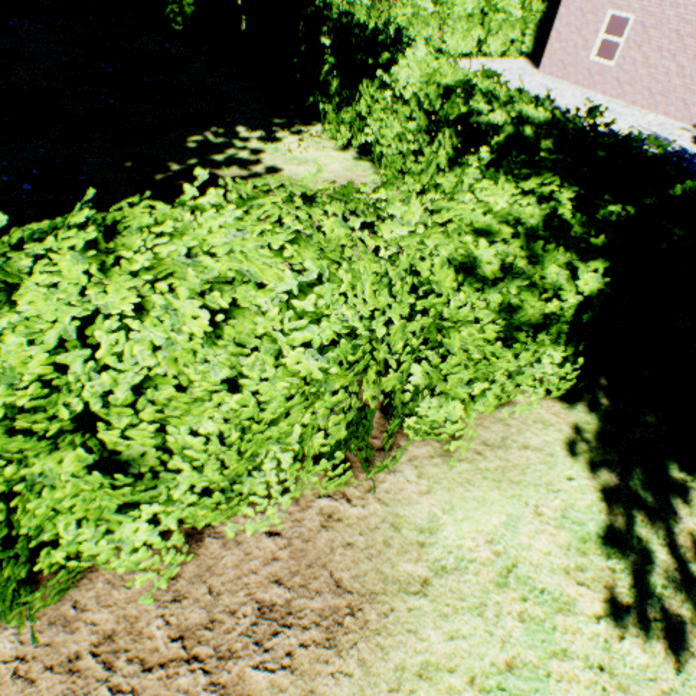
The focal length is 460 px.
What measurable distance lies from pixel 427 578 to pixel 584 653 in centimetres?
118

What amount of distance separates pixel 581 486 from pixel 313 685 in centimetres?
288

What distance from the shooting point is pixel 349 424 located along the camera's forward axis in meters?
3.61

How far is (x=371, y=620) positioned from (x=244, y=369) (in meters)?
2.11

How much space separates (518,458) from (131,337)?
3712 mm

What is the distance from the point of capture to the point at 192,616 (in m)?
3.28

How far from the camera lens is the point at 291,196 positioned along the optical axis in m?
3.20

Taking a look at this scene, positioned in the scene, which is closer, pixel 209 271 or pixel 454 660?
pixel 209 271

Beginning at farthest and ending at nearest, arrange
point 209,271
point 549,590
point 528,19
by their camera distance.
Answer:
point 528,19 → point 549,590 → point 209,271

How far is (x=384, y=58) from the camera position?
25.4ft

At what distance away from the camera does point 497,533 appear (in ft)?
12.9

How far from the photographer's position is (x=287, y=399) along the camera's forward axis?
10.2 feet

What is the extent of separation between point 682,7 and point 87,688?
2134 cm

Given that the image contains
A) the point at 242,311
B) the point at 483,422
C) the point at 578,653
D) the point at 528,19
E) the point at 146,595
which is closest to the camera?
the point at 242,311

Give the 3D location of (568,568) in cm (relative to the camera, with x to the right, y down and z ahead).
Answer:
(179, 178, 379)

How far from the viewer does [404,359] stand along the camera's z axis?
3083 mm

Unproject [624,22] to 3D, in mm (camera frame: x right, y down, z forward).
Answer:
(12249, -14435, 19533)

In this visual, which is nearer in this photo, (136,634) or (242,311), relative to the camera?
(242,311)

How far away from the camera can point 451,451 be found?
4489 mm

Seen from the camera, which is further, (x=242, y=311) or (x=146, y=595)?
(x=146, y=595)

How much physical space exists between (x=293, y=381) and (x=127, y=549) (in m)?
1.52

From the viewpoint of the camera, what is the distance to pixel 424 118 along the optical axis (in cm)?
742

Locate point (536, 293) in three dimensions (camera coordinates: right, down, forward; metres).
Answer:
(1.49, -0.44, 3.60)
